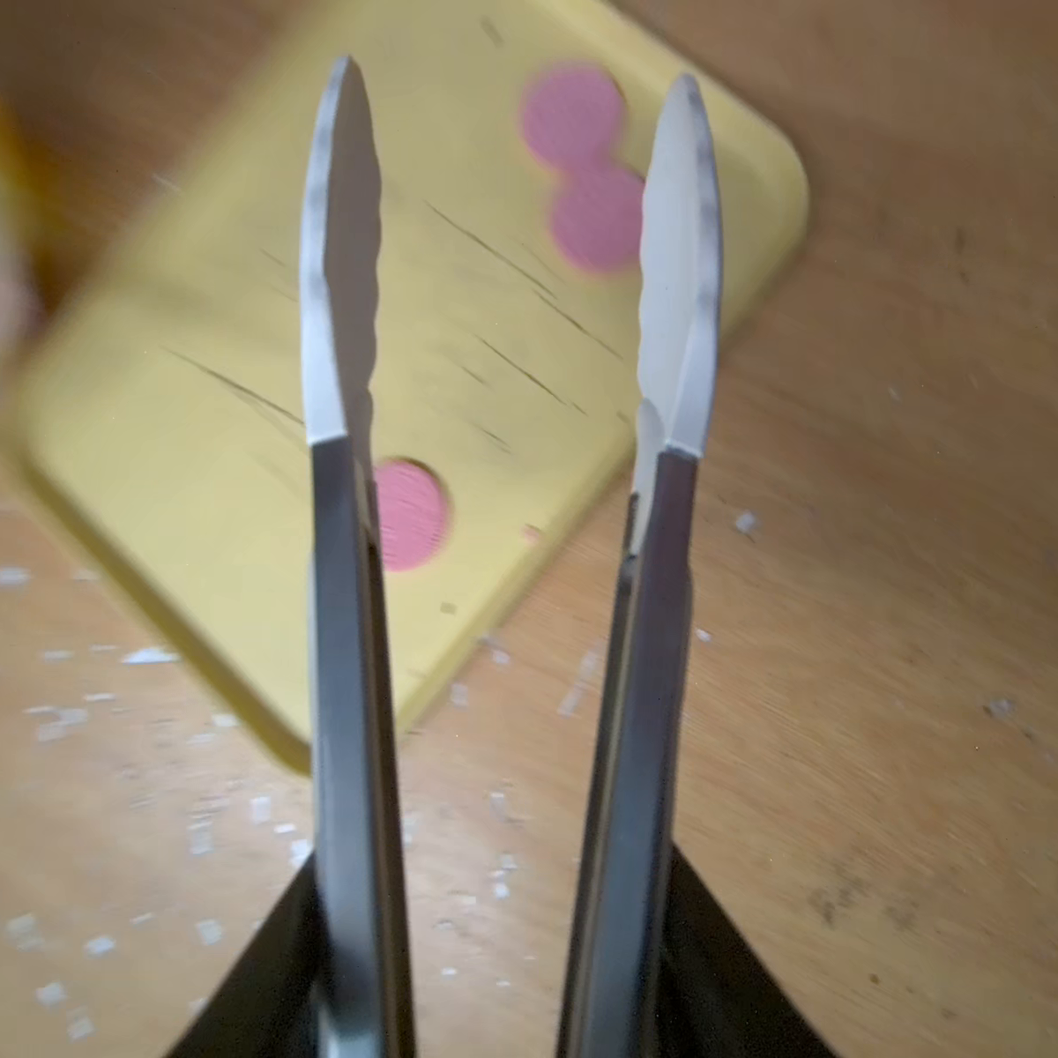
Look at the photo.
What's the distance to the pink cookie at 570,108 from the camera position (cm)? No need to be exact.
25
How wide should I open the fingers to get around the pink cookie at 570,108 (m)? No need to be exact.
0.04
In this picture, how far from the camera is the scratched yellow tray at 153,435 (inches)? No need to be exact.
10
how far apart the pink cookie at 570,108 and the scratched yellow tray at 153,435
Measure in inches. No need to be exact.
9
